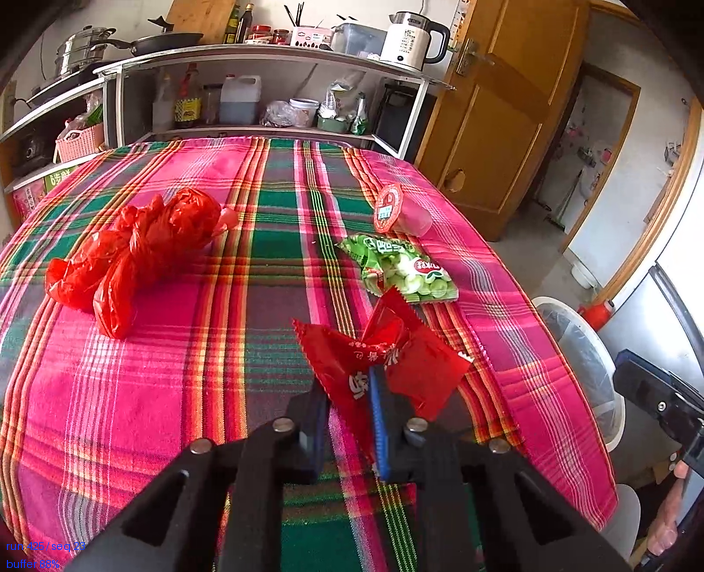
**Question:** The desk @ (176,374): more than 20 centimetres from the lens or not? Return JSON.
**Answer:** {"answer": false}

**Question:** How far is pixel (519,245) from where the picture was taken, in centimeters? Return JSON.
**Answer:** {"answer_cm": 165.0}

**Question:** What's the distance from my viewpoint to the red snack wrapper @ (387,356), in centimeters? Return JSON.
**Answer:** {"answer_cm": 11.4}

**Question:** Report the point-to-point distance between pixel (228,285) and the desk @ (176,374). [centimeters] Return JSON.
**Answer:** {"answer_cm": 6.5}

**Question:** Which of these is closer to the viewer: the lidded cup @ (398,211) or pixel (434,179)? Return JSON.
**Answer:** {"answer": "lidded cup @ (398,211)"}

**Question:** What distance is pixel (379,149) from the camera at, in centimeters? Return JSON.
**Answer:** {"answer_cm": 106.0}

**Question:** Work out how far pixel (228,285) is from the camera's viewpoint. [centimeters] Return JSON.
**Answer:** {"answer_cm": 15.4}

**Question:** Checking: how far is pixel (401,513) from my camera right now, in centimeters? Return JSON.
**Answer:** {"answer_cm": 8.9}

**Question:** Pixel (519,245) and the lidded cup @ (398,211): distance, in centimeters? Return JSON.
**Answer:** {"answer_cm": 191.5}

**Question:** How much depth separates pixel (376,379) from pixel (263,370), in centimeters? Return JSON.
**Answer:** {"answer_cm": 2.3}

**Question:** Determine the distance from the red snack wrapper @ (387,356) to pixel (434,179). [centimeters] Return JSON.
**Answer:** {"answer_cm": 116.9}

